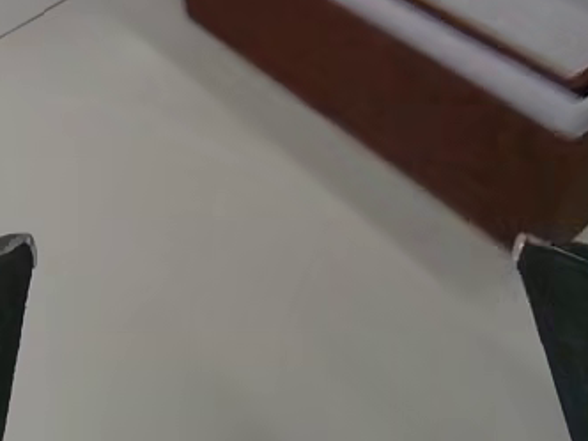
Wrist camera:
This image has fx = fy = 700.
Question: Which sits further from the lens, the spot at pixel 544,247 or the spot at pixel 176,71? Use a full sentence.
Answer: Between the spot at pixel 176,71 and the spot at pixel 544,247, the greater distance from the camera belongs to the spot at pixel 176,71.

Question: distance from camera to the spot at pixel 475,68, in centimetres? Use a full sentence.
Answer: The spot at pixel 475,68 lies at roughly 17.6 cm from the camera.

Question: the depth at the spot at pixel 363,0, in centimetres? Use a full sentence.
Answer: The spot at pixel 363,0 appears at a camera distance of 19.4 cm.

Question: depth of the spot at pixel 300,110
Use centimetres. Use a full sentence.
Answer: The spot at pixel 300,110 lies at roughly 24.4 cm from the camera.

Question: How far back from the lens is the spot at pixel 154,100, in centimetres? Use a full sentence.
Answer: The estimated depth of the spot at pixel 154,100 from the camera is 25.0 cm.

